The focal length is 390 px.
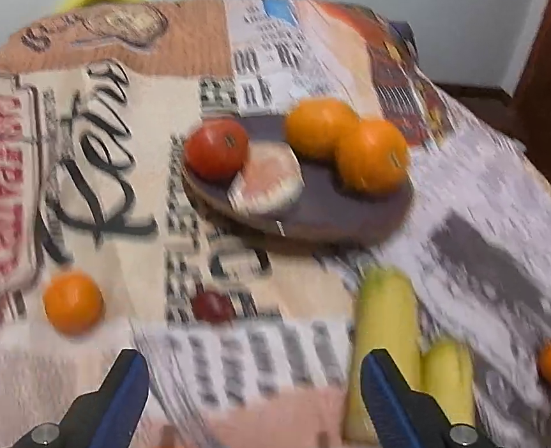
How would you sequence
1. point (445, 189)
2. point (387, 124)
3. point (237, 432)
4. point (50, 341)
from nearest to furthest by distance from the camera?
point (237, 432)
point (50, 341)
point (387, 124)
point (445, 189)

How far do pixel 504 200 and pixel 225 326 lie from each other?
30.8 cm

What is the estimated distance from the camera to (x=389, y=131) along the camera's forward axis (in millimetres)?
301

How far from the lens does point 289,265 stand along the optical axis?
0.865 ft

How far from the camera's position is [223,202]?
260mm

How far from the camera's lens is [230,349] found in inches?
8.42

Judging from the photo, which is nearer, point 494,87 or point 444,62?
point 444,62

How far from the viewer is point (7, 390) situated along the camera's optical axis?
164 mm

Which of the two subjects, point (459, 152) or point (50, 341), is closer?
point (50, 341)

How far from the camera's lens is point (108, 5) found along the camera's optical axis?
510 mm

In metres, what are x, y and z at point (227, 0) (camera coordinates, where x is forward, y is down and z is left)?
(0.595, -0.385, 0.077)

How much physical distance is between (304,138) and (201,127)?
0.313 ft

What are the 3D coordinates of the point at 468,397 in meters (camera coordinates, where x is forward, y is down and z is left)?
(0.174, 0.088, -0.103)

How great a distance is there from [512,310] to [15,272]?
0.366 meters

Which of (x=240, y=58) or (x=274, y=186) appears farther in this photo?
(x=240, y=58)

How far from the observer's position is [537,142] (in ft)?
5.816

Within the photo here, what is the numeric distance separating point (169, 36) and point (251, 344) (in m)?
0.458

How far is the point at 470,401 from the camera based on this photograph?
0.572 ft

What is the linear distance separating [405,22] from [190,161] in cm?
144.9

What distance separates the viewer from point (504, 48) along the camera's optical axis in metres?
1.779

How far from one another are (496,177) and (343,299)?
10.10 inches

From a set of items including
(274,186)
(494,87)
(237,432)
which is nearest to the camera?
(237,432)

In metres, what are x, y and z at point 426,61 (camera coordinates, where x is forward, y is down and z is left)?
(1.706, -0.803, -0.740)
